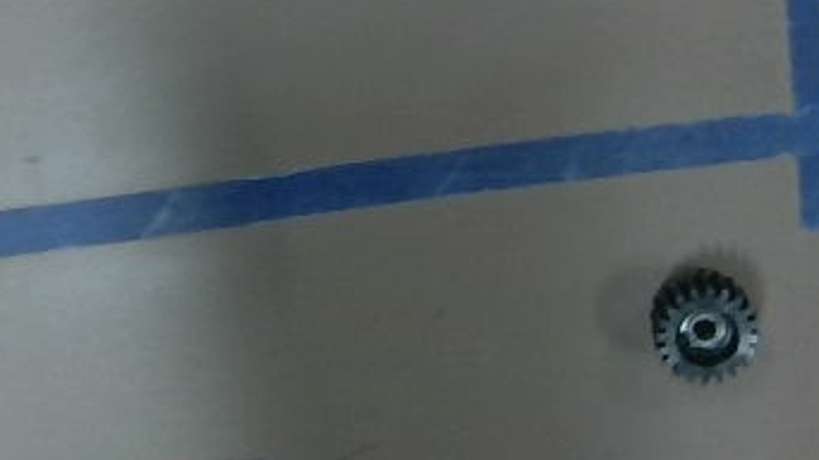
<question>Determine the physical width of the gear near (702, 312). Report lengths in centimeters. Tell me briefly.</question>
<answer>2.2 centimetres or so.</answer>
